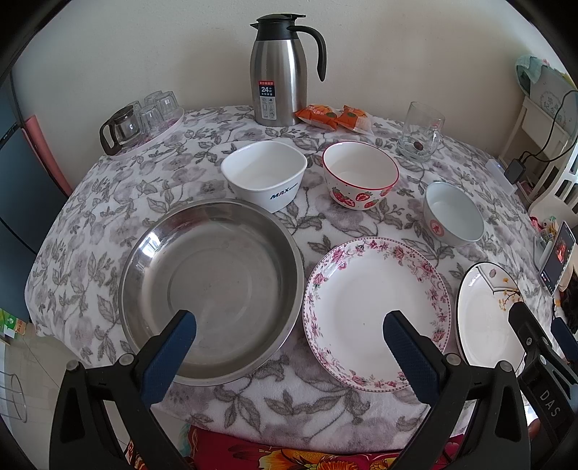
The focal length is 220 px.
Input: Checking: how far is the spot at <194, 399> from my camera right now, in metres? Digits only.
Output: 0.187
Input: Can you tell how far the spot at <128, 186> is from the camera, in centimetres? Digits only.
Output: 37.4
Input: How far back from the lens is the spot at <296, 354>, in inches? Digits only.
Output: 8.6
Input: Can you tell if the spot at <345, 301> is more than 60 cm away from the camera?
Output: Nope.
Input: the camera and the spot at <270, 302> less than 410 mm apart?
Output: Yep.
